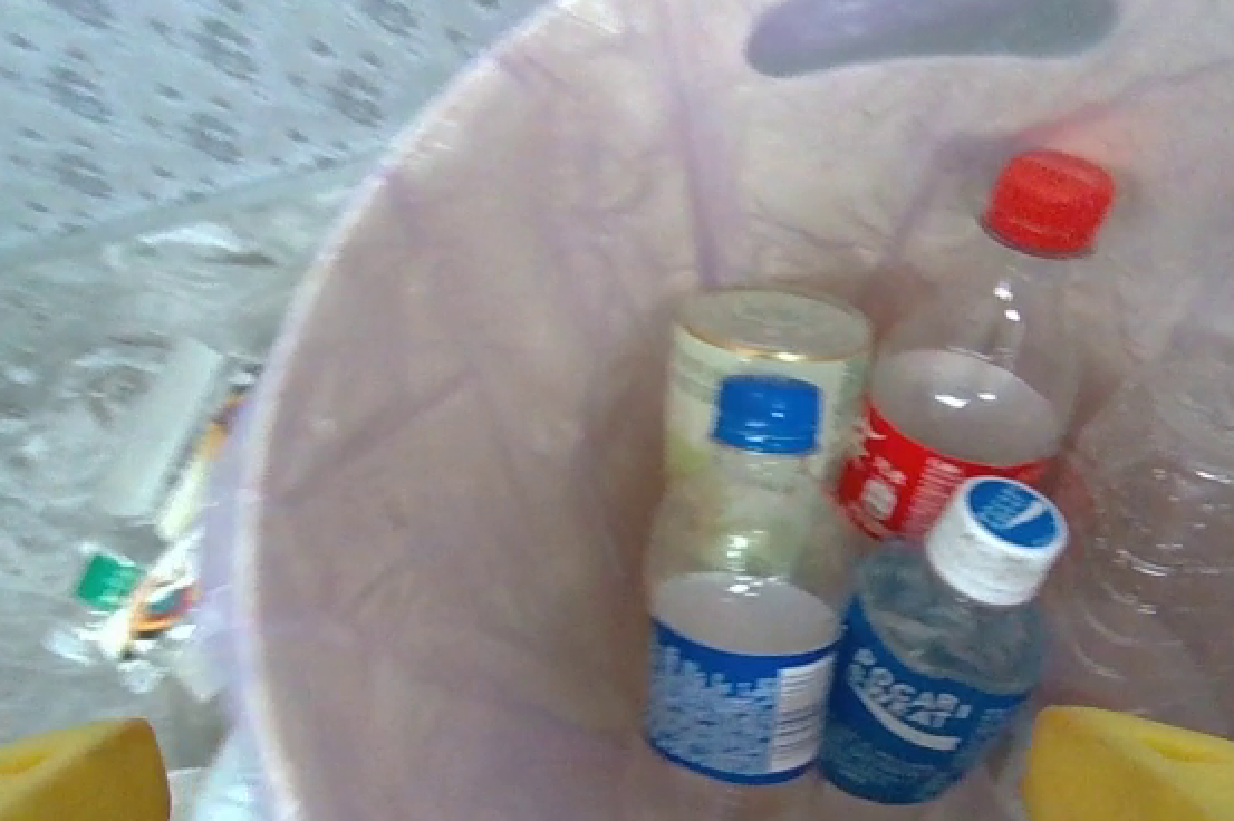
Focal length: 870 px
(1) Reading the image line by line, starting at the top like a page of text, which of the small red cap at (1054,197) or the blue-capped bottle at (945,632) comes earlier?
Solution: the small red cap
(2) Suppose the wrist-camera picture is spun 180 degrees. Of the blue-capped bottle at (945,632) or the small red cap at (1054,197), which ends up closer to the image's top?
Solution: the blue-capped bottle
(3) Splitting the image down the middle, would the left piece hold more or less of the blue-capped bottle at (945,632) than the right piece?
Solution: less
